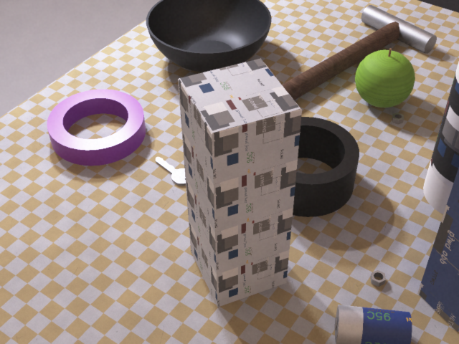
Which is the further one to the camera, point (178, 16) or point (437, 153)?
point (178, 16)

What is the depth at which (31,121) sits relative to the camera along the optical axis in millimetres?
793

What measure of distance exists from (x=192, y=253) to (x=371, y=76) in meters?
0.31

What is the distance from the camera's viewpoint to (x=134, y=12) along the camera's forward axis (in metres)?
2.73

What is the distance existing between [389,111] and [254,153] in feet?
1.22

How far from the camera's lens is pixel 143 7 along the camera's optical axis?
2.76 meters

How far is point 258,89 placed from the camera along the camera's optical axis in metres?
0.49

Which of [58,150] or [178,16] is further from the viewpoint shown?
[178,16]

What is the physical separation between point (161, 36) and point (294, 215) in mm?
343

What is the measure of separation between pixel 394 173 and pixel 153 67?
351 mm

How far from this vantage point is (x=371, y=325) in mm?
547

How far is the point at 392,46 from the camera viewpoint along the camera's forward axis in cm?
90.7

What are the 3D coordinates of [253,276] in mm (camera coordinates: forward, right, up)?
(587, 22, -94)

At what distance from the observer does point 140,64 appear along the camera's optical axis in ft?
2.89

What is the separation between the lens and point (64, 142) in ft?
2.39

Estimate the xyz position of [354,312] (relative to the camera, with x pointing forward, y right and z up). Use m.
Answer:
(0.555, 0.106, -0.119)

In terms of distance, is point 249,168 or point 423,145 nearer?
point 249,168
